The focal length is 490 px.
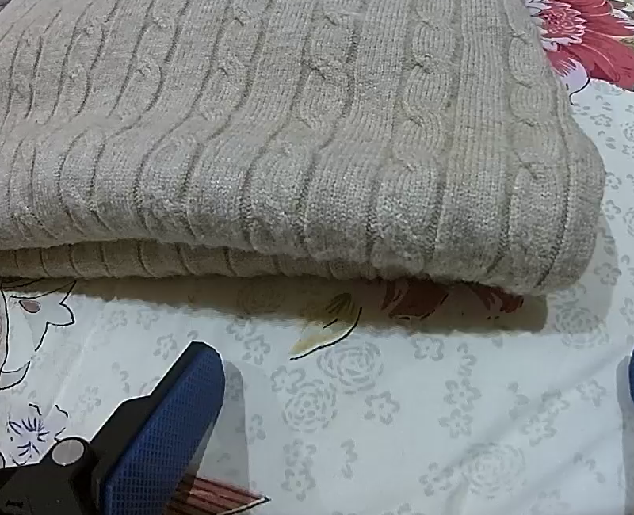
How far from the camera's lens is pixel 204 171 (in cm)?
10.4

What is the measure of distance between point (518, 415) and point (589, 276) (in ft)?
0.145

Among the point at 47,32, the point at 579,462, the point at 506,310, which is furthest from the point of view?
the point at 47,32

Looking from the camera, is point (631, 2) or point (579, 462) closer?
point (579, 462)

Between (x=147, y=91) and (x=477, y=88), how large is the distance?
0.313ft

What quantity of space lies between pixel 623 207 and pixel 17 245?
185 mm

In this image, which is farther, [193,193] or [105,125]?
[105,125]

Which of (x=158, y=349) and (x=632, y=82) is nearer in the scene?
(x=158, y=349)

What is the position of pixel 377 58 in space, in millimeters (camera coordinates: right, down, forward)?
(15, -53, 123)

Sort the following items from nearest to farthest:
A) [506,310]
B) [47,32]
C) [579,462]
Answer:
[579,462] < [506,310] < [47,32]

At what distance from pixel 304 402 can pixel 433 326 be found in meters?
0.037

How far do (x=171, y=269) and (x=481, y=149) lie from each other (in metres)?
0.087

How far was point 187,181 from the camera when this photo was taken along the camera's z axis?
10.4 centimetres

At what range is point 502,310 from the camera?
11.7 cm

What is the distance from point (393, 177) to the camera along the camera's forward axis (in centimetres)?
9.7

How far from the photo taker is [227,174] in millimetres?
103

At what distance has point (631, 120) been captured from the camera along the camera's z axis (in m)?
0.145

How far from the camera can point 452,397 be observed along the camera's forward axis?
0.107m

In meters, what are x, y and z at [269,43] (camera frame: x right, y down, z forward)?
(-0.016, -0.061, 0.132)

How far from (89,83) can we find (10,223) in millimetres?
51

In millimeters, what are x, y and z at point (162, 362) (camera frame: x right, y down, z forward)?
(-43, 29, 127)

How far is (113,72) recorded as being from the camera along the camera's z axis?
0.458 feet

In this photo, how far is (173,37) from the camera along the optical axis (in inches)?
5.47
